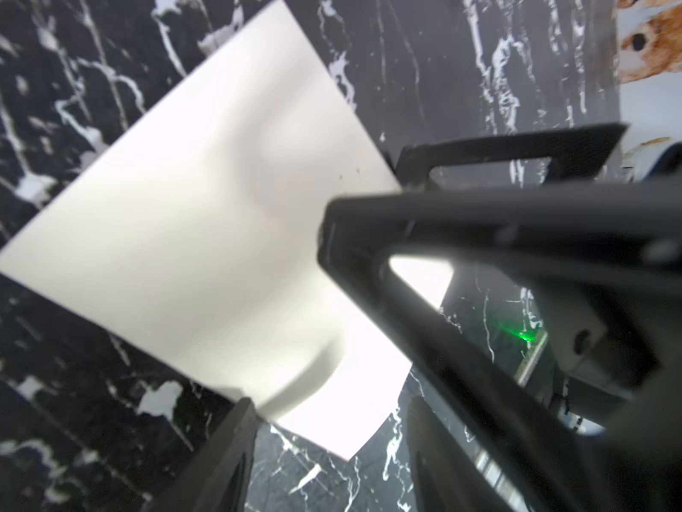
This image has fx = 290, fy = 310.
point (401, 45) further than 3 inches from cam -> Yes
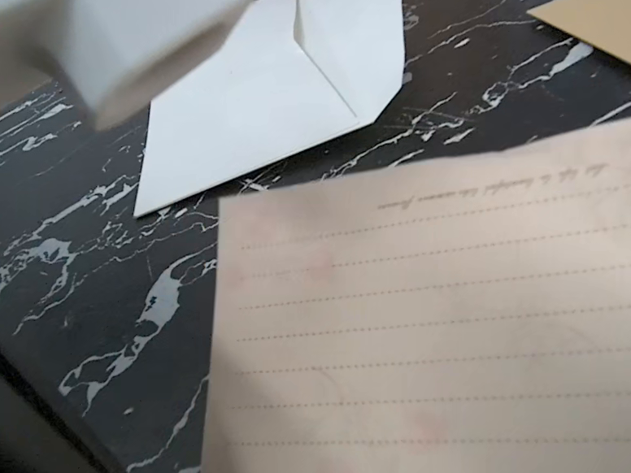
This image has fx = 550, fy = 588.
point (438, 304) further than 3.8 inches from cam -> Yes
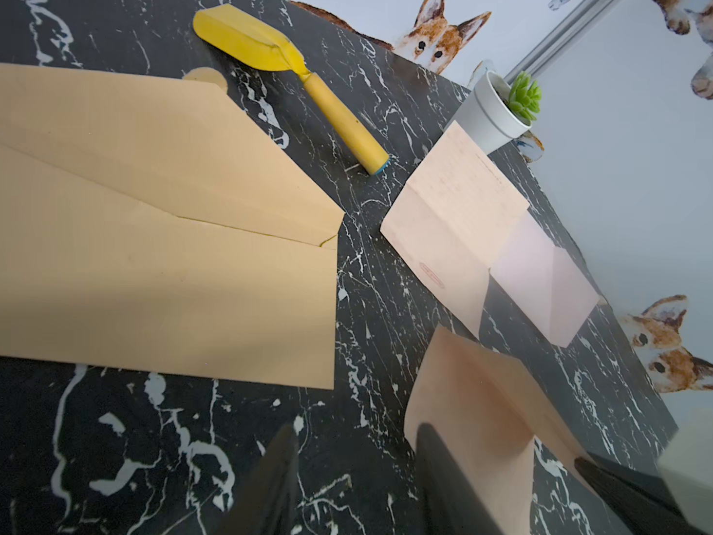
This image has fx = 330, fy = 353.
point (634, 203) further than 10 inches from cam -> Yes
